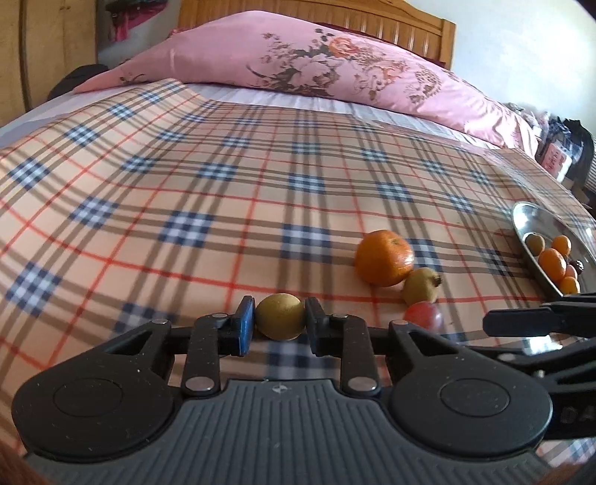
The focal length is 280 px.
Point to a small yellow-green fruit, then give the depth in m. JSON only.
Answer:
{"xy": [279, 316], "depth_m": 0.134}

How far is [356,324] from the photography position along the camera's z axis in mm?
95

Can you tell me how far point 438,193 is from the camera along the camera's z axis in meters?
0.304

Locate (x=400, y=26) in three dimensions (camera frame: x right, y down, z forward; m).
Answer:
(0.803, -1.432, 1.364)

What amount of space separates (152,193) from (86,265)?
10.3cm

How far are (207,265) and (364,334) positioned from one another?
13.5 centimetres

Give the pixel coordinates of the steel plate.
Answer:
[522, 227]

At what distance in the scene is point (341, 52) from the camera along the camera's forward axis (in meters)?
0.636

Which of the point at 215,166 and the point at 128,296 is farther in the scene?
the point at 215,166

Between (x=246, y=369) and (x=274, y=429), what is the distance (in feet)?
0.336

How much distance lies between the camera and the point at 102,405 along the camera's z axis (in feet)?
0.145

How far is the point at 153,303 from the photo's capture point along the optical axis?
16.3 centimetres

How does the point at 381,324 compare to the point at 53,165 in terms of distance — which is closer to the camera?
the point at 381,324

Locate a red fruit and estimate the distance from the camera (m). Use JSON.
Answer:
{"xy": [425, 315], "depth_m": 0.149}

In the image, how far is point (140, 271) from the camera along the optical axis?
0.179 m

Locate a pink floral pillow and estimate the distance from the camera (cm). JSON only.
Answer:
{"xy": [335, 63], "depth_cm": 62.8}

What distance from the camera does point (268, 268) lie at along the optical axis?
19.8 centimetres

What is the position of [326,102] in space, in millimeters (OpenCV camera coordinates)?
(110, -340, 648)

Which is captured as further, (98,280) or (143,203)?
(143,203)

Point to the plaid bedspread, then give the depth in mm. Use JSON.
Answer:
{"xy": [186, 186], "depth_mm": 265}

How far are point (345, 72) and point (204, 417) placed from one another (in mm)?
773

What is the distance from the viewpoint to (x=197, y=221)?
8.92 inches

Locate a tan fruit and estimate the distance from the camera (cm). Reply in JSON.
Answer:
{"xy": [421, 285], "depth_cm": 16.8}
